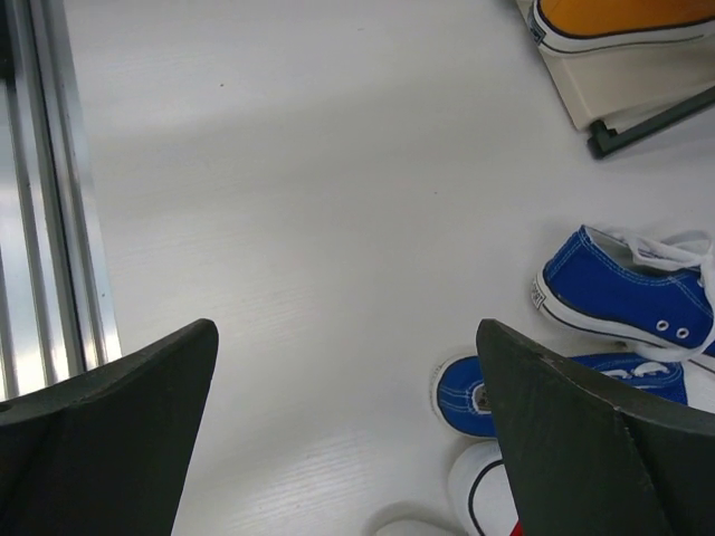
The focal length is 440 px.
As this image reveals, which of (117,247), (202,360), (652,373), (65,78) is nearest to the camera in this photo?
(202,360)

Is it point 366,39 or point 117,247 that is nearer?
point 117,247

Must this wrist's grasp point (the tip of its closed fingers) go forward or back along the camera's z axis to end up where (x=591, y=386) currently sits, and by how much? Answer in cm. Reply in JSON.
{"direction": "back", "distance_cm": 6.0}

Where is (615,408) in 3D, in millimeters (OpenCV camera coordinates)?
(46, 24, 77)

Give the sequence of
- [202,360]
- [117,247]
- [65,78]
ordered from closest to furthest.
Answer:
[202,360] → [117,247] → [65,78]

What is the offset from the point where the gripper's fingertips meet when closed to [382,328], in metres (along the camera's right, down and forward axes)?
(0.026, 0.029, 0.232)

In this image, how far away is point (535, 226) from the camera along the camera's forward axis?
1.350 ft

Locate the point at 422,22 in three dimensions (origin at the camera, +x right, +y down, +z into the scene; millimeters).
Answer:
(67, -254, 443)

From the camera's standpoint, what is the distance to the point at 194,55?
0.416 meters

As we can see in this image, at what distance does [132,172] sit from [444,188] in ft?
0.931

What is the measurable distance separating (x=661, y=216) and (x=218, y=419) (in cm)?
45.3

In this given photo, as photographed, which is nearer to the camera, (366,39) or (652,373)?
(652,373)

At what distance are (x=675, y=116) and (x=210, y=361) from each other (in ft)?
1.423

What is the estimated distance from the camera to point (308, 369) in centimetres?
37.0

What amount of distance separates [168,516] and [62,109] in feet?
1.367

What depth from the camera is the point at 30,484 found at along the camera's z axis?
6.3 cm

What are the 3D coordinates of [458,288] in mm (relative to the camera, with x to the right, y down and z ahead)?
(91, 15, 394)

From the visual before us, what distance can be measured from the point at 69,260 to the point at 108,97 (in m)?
0.155

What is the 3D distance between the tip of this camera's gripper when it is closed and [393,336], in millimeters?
237

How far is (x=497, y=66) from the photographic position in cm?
44.0

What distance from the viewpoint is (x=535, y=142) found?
0.428 meters

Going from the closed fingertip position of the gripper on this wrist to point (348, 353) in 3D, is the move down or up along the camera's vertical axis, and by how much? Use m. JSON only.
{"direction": "down", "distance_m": 0.050}

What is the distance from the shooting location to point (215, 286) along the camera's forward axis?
14.81 inches

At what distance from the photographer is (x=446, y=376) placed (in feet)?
1.145

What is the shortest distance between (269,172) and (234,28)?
0.509ft

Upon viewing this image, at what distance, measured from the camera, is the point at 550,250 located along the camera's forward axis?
40.8 cm

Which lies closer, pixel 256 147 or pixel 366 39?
pixel 256 147
